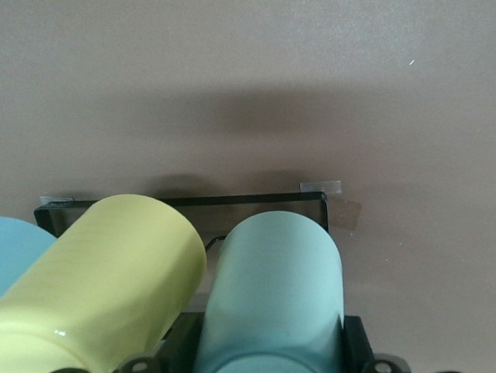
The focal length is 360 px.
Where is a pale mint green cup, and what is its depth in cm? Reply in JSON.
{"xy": [270, 363], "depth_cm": 11.5}
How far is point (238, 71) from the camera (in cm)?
23.9
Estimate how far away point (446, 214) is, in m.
0.27
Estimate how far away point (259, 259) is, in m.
0.15
